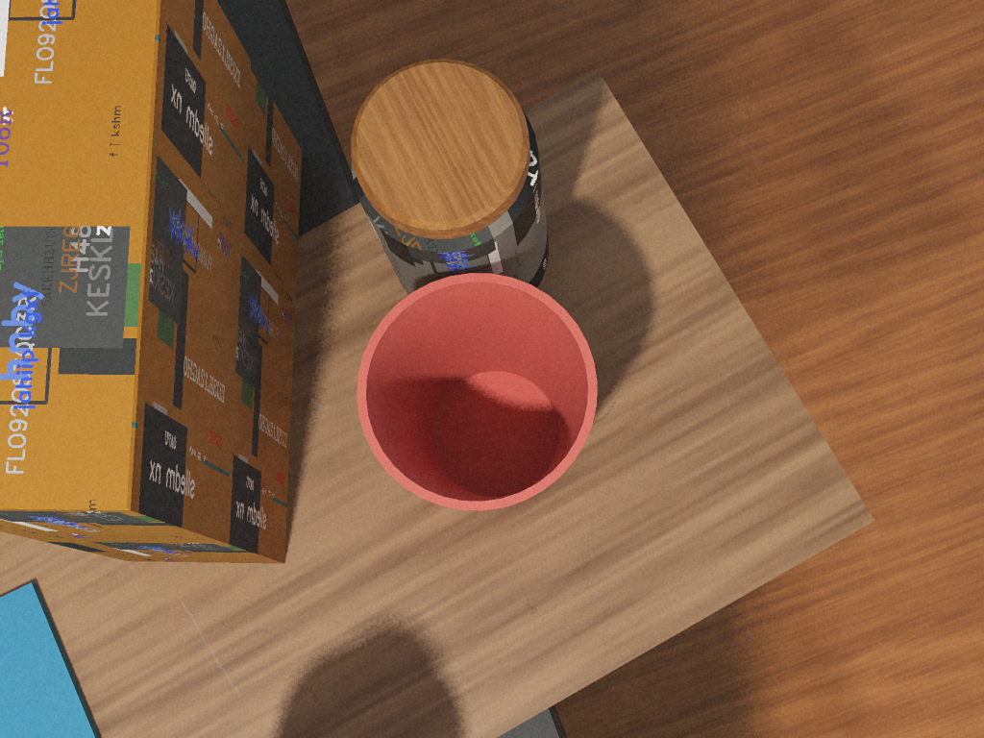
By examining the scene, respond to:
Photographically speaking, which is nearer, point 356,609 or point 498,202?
point 498,202

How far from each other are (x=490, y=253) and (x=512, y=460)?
4.51 inches

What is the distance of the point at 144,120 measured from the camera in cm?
43.5

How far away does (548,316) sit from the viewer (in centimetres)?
54.0

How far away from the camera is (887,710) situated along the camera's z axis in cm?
126.7

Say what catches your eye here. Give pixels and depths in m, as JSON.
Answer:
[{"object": "jar", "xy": [451, 175], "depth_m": 0.504}]

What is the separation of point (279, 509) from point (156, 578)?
5.9 centimetres

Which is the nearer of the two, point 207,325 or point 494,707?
point 207,325

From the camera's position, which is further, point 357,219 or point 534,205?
point 357,219

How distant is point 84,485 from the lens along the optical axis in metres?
0.418

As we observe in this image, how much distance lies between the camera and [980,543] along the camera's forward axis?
1.287 m

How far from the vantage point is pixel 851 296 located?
133.0 centimetres

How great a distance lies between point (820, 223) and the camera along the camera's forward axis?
1343 millimetres

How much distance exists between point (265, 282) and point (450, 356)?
0.239 feet

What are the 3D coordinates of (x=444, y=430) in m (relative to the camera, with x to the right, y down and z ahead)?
(-0.018, 0.024, 0.625)

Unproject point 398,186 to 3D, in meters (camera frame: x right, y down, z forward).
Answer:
(-0.029, -0.057, 0.504)

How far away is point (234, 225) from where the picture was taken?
1.752ft

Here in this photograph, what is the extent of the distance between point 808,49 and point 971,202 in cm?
18.9
